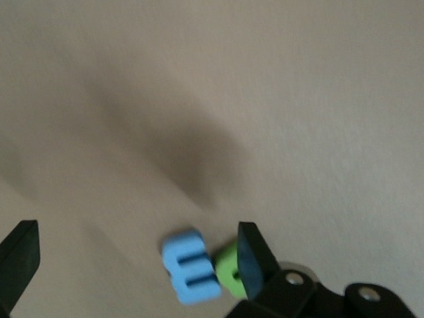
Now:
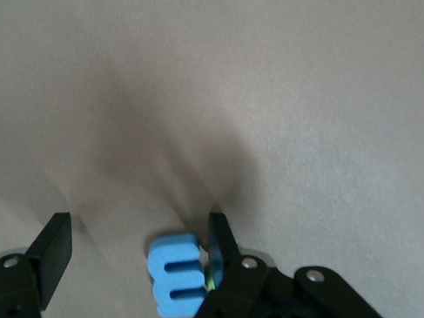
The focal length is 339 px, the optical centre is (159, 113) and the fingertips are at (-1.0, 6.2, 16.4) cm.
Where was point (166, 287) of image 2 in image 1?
[181, 277]
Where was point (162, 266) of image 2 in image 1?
[175, 259]
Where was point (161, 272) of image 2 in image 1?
[172, 262]
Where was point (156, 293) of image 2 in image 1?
[174, 284]
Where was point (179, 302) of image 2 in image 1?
[196, 290]
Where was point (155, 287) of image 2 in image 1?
[172, 279]
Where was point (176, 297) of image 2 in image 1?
[192, 286]
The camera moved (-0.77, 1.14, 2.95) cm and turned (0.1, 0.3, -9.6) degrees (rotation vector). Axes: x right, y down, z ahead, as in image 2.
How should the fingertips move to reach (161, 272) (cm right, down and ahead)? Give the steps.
In image 1: (172, 262)
Lens distortion: small
Without the rotation = (172, 262) rotated by (-0.1, -0.3, 9.6) degrees = (145, 263)
Disparity in x = 145 - 161 = -16 px
Pixels from centre = 145 - 159 = -14 px
Depth = (focal length * move right - pixels from centre * move ahead) / disparity = (339 * (-0.77) - (-14) * 2.95) / (-16) = (-261.03 - (-41.3)) / (-16) = -219.73 / (-16) = 13.7 cm
Right of the camera = (x - centre x) * depth / focal length = (161 - 159) * 13.7 / 339 = 0.1 cm
Down from the camera = (y - centre y) * depth / focal length = (272 - 113) * 13.7 / 339 = 6.4 cm
From the fingertips = (right, down, depth) - fingertips = (0.1, 6.4, 13.7) - (-1.0, 6.2, 16.4) = (1.1, 0.2, -2.7) cm
Between the fingers? maybe
